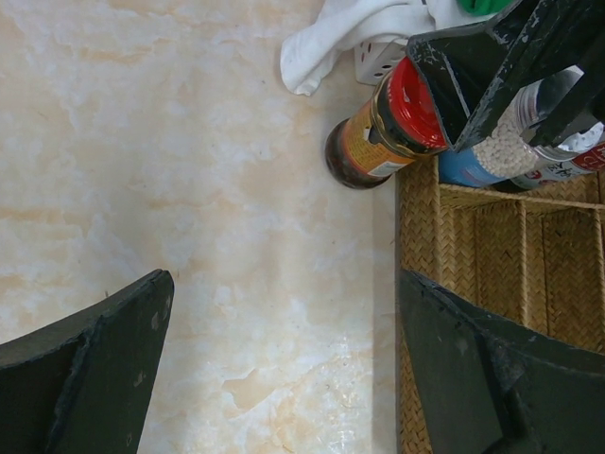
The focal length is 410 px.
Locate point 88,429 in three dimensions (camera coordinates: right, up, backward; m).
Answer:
(-0.045, -0.043, -0.083)

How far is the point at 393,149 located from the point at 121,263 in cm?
22.5

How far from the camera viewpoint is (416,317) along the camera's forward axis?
5.10 inches

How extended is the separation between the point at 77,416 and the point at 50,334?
0.019m

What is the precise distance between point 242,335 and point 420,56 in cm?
24.3

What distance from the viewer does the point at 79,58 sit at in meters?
0.330

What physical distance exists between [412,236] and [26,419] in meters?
0.330

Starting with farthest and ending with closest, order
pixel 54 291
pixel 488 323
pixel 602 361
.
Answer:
1. pixel 54 291
2. pixel 488 323
3. pixel 602 361

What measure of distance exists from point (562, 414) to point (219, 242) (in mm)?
300

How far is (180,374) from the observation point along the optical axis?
31.8 centimetres

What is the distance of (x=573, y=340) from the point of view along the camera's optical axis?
1.295 feet

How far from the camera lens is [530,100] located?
0.264 m

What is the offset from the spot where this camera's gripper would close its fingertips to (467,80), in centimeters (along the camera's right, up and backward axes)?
(9.3, 9.6, -6.8)

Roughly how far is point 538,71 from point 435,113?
3.24 inches

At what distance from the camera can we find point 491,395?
0.084m

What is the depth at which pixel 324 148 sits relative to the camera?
38.2 cm

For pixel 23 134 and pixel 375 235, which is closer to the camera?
pixel 23 134

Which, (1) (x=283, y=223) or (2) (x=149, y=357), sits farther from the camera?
(1) (x=283, y=223)

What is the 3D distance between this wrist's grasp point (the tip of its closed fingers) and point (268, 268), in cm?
20.3

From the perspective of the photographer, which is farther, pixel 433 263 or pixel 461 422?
pixel 433 263

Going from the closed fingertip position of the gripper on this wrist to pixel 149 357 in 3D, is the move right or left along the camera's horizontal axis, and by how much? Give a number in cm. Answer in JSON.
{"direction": "left", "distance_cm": 3.9}

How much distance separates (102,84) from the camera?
33.2cm

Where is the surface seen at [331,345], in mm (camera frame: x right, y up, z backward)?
(25, -103, -357)

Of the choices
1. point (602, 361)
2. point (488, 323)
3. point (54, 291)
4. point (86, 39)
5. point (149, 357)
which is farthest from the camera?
point (86, 39)

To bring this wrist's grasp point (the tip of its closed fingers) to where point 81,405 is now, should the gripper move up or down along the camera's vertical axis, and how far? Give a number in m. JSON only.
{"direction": "down", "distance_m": 0.017}

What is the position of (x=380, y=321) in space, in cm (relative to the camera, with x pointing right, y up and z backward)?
(7.0, -8.5, -37.3)

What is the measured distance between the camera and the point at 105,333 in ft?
0.300
